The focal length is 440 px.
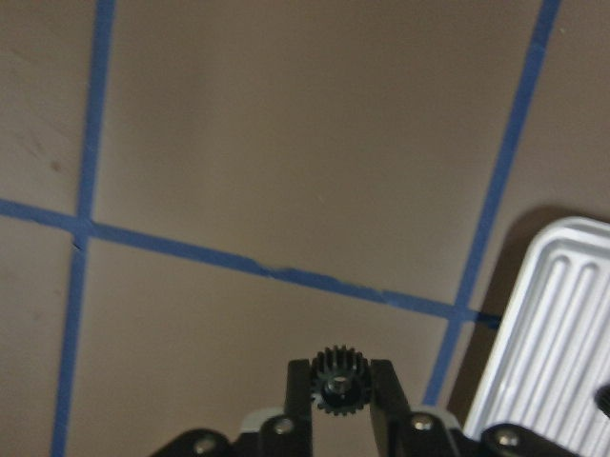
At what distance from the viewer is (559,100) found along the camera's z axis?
0.256m

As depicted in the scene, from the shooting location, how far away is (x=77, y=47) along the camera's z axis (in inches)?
9.60

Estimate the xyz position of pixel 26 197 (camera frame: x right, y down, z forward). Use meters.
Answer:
(-0.167, -0.020, 0.264)

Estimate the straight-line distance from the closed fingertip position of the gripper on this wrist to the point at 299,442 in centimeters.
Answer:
5.5

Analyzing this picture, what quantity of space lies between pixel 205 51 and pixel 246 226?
0.334 ft

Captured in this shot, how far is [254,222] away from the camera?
10.62 inches

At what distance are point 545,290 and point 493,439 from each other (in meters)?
0.210

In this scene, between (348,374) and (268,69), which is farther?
(268,69)

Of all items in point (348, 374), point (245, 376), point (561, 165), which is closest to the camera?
point (348, 374)

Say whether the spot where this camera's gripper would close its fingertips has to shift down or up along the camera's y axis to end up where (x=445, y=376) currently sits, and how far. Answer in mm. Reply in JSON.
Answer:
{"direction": "down", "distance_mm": 41}

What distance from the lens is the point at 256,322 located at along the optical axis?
28.6cm

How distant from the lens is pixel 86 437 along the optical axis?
30.4cm

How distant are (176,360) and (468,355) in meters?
0.193

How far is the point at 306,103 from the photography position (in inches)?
9.99

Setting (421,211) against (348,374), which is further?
(421,211)

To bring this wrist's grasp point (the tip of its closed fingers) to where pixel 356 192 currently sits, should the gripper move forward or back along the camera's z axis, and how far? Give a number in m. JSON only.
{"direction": "forward", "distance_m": 0.106}

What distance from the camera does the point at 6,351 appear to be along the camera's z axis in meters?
0.287

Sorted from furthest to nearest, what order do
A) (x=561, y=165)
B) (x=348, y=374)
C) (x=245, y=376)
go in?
1. (x=245, y=376)
2. (x=561, y=165)
3. (x=348, y=374)

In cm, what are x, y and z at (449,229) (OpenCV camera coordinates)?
(8.8, 0.0, 27.4)

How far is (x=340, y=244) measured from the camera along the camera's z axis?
27.4 cm

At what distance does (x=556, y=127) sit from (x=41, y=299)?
0.332m

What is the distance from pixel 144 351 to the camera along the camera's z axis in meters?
0.289

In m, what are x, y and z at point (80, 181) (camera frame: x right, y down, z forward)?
(-0.134, -0.029, 0.262)

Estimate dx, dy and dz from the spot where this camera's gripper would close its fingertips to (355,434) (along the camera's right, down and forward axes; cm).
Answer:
(2.2, 8.5, 14.7)

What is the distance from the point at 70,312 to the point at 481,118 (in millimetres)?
280

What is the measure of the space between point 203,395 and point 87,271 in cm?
11.1
